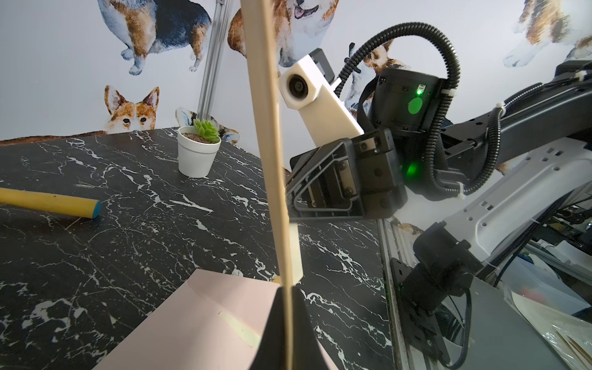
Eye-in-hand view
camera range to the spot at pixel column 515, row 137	23.5 centimetres
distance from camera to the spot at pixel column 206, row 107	77.5 centimetres
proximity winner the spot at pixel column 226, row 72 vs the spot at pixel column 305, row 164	The spot at pixel column 305, row 164
